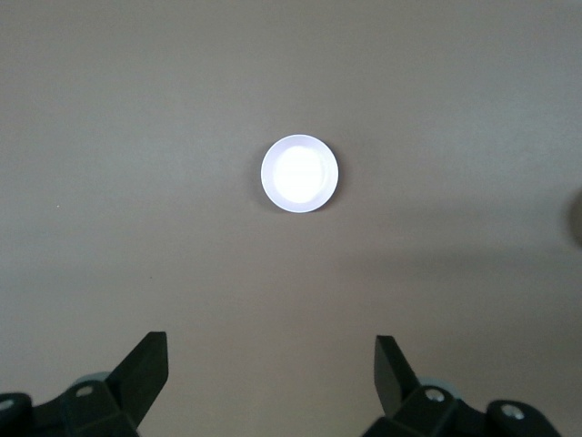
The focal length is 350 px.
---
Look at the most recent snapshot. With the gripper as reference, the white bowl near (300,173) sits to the right.
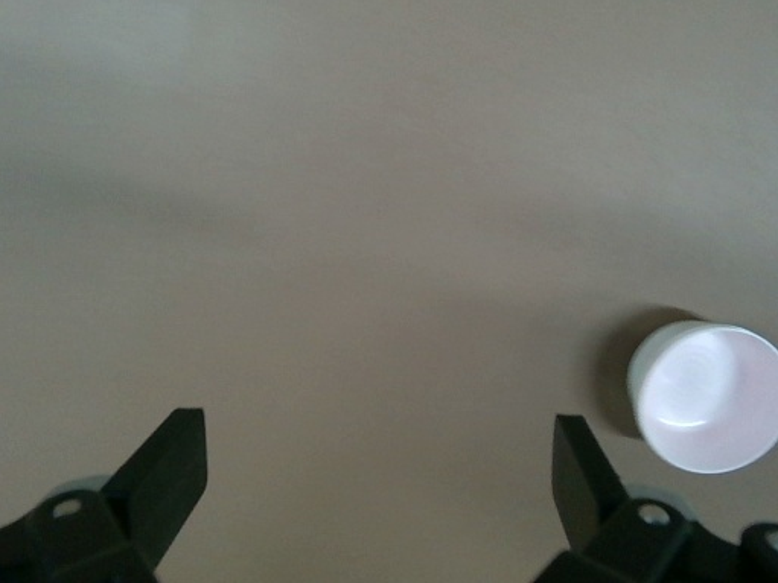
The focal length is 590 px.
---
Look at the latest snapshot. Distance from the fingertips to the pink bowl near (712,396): 40.2 cm.
